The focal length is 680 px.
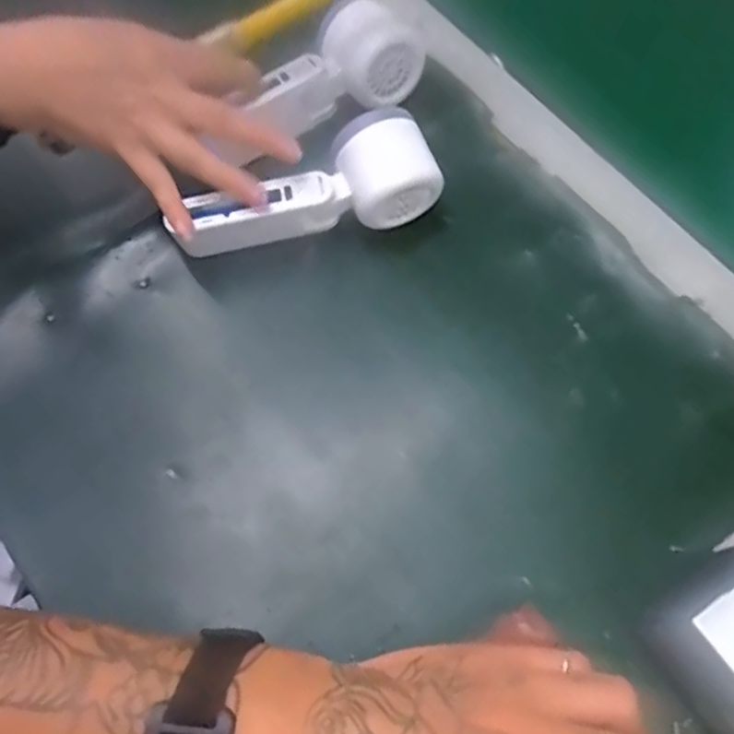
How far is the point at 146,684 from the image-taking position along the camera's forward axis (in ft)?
0.896

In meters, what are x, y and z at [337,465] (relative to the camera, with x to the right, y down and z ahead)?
(-0.016, 0.054, 0.373)

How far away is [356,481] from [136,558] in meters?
0.129

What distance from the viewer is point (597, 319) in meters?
0.412

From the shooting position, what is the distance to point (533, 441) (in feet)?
1.250

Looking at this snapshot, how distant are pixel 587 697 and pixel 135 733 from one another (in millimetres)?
178

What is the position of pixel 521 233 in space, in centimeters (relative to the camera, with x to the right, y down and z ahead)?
(9.9, -8.5, 43.3)

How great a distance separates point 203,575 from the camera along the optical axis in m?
0.358

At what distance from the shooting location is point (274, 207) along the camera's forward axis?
0.395 meters

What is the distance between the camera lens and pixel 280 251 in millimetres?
428

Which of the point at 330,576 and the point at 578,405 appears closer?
the point at 330,576

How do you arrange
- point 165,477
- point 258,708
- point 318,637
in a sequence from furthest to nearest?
point 165,477
point 318,637
point 258,708

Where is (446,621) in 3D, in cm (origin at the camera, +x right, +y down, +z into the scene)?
(4.1, 13.1, 35.0)

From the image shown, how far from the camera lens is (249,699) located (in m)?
0.269

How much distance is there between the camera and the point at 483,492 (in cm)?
36.9

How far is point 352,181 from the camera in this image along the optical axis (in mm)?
409

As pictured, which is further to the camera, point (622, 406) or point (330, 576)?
point (622, 406)

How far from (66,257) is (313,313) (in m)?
0.167

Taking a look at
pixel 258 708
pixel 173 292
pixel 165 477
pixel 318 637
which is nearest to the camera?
pixel 258 708

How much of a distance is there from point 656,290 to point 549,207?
0.085 m

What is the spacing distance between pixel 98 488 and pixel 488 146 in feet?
1.076

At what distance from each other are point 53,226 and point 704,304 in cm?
40.8

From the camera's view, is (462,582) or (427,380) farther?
(427,380)
